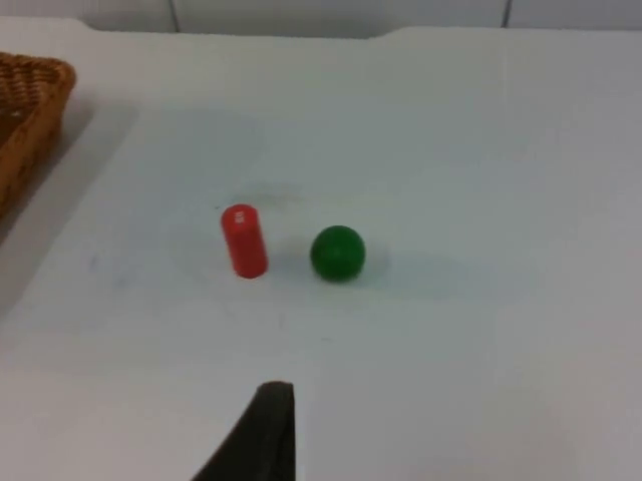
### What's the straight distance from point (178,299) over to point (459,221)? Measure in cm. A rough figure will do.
24

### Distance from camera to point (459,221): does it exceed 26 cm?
Yes

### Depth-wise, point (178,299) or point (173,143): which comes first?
point (178,299)

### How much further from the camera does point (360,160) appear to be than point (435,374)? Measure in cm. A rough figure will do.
15

